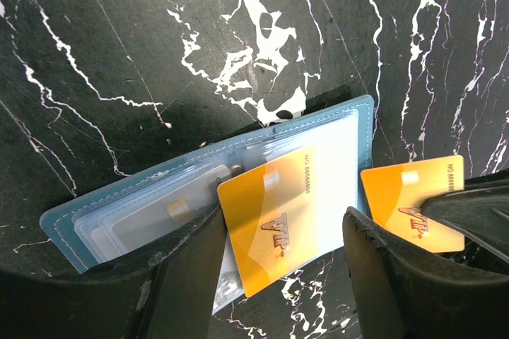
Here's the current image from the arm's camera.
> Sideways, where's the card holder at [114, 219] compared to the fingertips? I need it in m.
It's 0.069 meters left.
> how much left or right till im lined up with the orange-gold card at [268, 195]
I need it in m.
From here, 0.007 meters left.
